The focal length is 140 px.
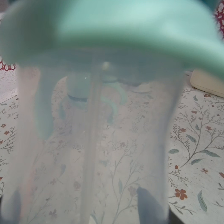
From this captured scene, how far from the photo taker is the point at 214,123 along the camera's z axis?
40.1 centimetres

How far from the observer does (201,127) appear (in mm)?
389

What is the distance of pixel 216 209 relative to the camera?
25.6cm

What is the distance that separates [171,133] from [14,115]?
0.458m

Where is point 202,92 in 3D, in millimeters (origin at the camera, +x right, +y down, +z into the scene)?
(267, -56, 503)

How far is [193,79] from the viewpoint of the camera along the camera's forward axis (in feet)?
1.656

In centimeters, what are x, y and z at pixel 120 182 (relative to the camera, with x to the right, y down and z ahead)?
(1.2, 11.6, 25.6)

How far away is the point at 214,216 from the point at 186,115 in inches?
8.95

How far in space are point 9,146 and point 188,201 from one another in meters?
0.393

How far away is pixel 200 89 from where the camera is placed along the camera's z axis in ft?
1.671

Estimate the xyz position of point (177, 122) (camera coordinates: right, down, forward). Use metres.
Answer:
(0.159, 0.026, 0.401)

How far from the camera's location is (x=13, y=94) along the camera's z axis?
527 millimetres

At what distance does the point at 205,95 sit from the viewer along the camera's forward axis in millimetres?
492

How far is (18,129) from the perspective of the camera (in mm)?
332

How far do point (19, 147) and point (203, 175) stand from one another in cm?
37.9

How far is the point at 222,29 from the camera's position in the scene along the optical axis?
0.541 meters
